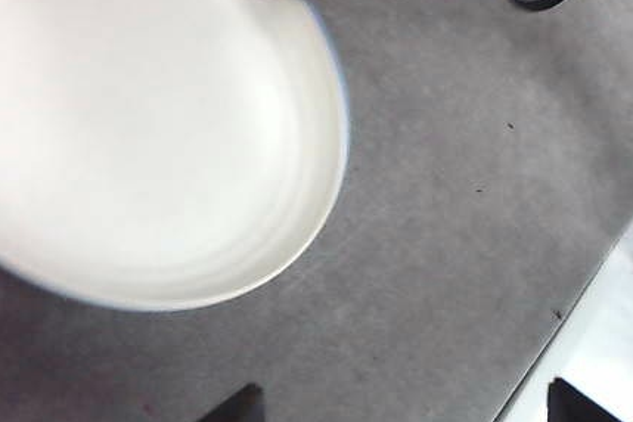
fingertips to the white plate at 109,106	14 cm left, 2 cm up, 21 cm forward
